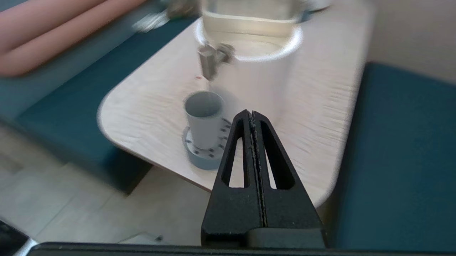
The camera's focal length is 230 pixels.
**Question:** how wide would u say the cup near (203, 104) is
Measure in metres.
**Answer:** Probably around 0.065 m.

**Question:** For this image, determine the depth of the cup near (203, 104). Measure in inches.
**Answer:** Depth: 18.5 in.

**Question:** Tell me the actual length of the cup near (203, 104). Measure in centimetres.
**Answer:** Around 12.4 cm long.

